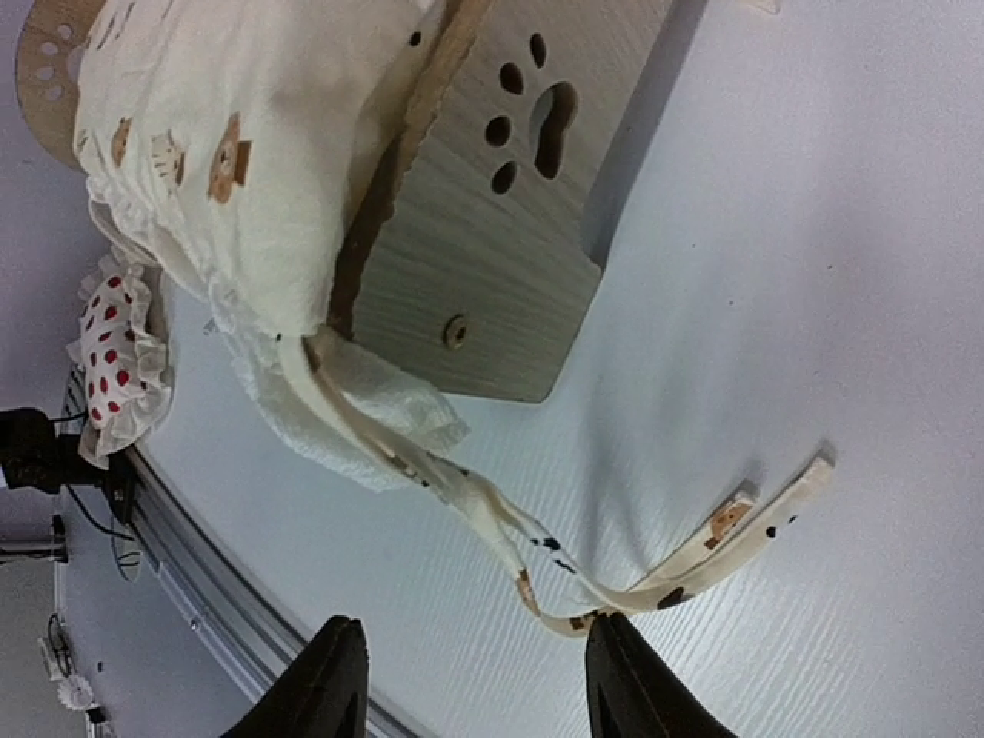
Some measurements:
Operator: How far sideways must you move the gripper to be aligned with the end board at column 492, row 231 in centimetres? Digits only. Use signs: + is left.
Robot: -0.6
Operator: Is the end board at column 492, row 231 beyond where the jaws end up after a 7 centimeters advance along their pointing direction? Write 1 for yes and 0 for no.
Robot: 1
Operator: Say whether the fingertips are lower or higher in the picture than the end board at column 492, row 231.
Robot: lower
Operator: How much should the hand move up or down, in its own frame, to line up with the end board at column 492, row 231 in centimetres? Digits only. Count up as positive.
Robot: 5.2
